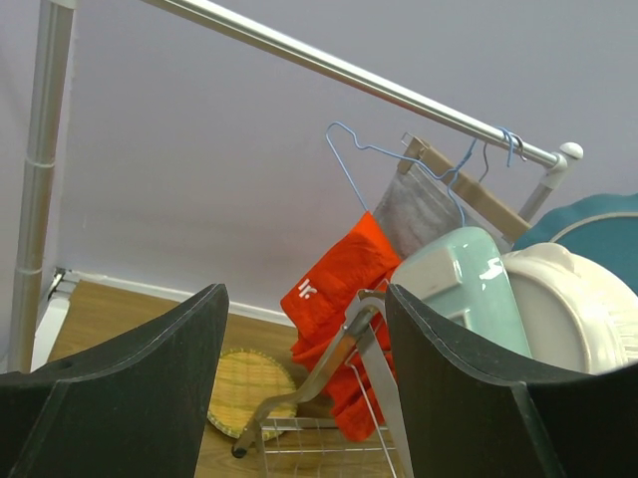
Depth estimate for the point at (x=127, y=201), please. 0.702 metres
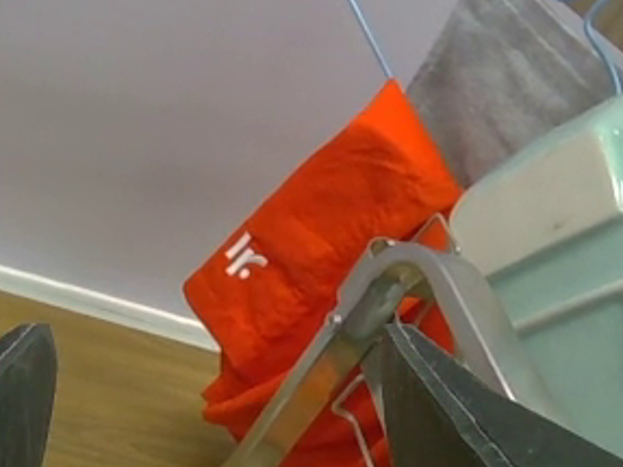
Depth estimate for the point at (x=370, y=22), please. 0.703 metres
